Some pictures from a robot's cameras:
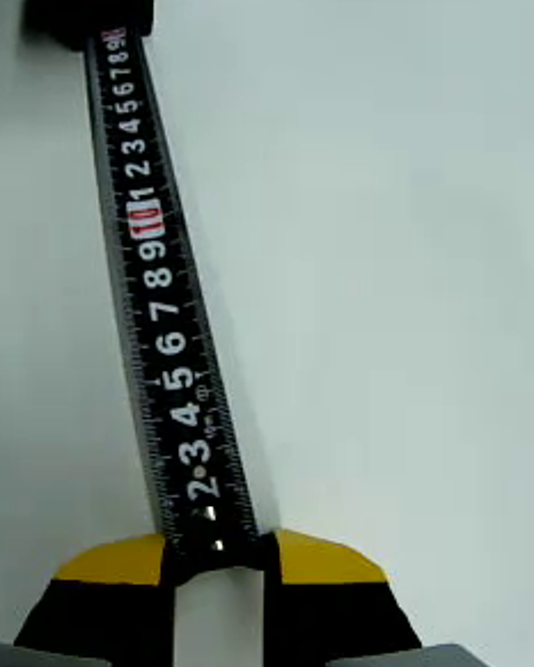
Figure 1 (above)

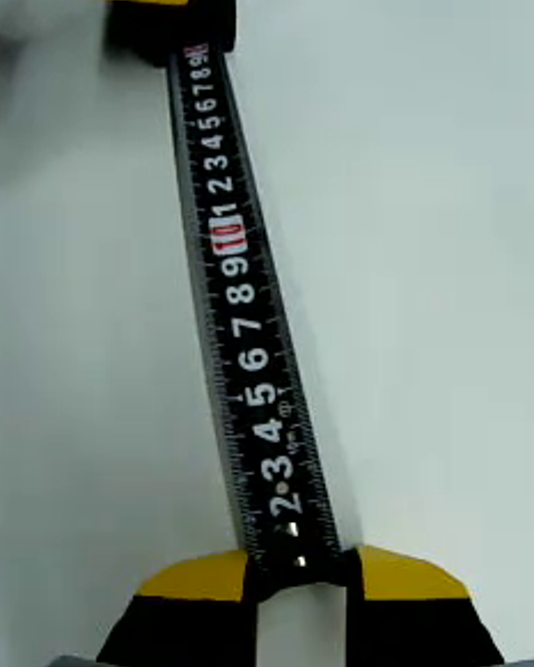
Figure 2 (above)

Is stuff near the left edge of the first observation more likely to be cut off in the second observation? no
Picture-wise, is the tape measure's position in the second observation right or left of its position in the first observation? right
